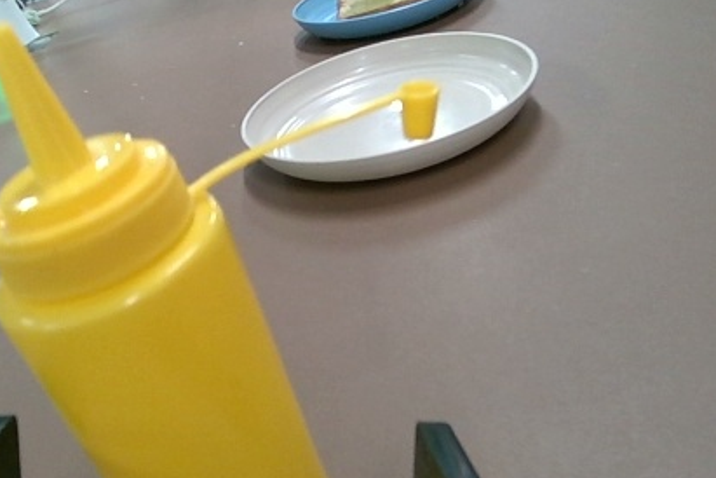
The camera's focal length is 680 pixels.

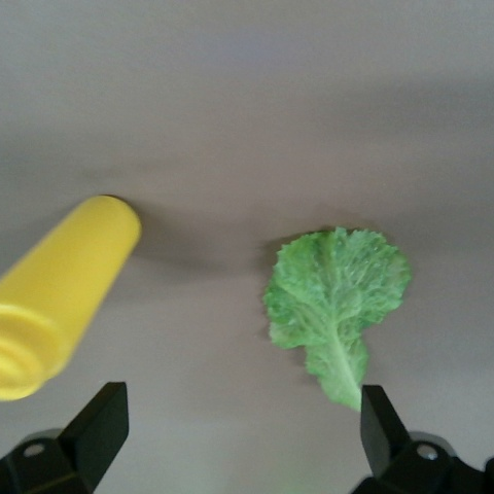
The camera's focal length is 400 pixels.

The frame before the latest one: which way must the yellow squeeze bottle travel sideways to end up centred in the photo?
right
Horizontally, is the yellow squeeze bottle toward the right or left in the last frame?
left
